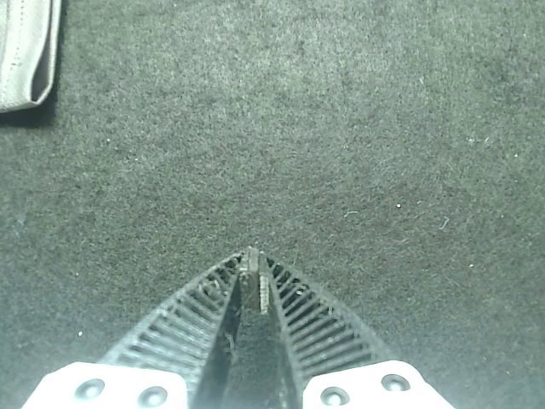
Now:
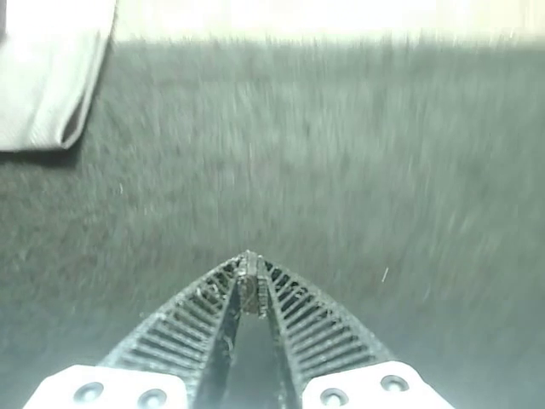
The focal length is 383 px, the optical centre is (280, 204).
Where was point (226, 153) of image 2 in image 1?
[214, 88]
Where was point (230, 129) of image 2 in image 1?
[214, 60]
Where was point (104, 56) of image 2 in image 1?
out of view
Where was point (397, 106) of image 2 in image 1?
[403, 8]
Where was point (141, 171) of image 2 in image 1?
[125, 118]
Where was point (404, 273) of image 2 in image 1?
[419, 199]
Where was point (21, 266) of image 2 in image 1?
[21, 230]
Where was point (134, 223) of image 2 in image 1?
[126, 175]
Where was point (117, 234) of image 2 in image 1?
[110, 189]
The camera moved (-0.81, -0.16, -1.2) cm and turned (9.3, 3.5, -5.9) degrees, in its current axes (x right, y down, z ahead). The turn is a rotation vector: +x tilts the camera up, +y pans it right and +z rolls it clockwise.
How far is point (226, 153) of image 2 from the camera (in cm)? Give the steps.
Match in image 1: (214, 88)
Lens distortion: small
Without the rotation = (214, 88) rotated by (-9.3, -3.5, 5.9) degrees = (201, 145)
Parallax in x = 201 - 226 = -25 px
Pixels from centre = 201 - 280 = -79 px
Depth = (focal length * move right - pixels from centre * move ahead) / parallax = (383 * (-0.81) - (-79) * (-1.2)) / (-25) = (-310.23 - 94.8) / (-25) = -405.03 / (-25) = 16.2 cm
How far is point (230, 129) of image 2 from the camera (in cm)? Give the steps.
Match in image 1: (214, 60)
Lens distortion: small
Without the rotation = (214, 60) rotated by (-9.3, -3.5, 5.9) degrees = (205, 119)
Parallax in x = 205 - 230 = -25 px
Pixels from centre = 205 - 280 = -75 px
Depth = (focal length * move right - pixels from centre * move ahead) / parallax = (383 * (-0.81) - (-75) * (-1.2)) / (-25) = (-310.23 - 90) / (-25) = -400.23 / (-25) = 16.0 cm
